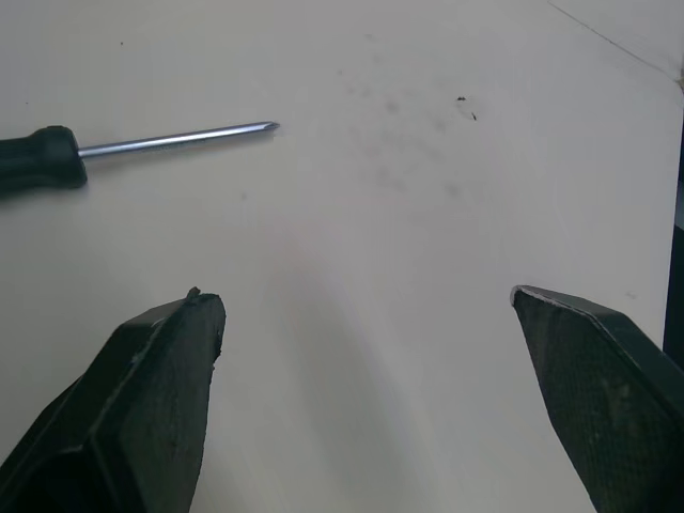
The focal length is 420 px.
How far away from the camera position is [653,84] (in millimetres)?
281

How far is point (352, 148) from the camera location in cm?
18.7

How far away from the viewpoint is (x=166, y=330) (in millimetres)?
70

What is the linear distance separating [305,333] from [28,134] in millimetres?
119

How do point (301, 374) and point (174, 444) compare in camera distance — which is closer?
point (174, 444)

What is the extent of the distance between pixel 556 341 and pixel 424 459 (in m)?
0.079

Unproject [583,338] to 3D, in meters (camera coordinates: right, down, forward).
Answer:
(0.042, 0.014, 0.072)

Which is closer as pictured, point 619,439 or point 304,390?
point 619,439

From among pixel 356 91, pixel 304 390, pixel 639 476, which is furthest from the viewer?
pixel 356 91

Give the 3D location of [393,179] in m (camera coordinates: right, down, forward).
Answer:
(0.023, -0.035, 0.188)

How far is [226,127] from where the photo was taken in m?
0.166

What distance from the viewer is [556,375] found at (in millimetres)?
81

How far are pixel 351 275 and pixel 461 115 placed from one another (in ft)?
0.365

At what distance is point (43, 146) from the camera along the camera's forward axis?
133 mm

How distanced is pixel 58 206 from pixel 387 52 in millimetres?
165

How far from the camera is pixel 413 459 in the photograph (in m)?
0.139

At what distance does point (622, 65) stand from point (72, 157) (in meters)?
0.324

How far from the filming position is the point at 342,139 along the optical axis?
18.7cm

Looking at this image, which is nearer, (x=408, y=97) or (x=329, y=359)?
(x=329, y=359)

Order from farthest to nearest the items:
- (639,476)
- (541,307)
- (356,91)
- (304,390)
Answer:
(356,91) > (304,390) > (541,307) > (639,476)

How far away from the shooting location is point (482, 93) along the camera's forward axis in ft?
0.739

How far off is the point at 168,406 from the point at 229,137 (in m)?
0.125

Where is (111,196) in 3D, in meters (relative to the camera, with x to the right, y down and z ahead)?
(-0.080, -0.021, 0.146)
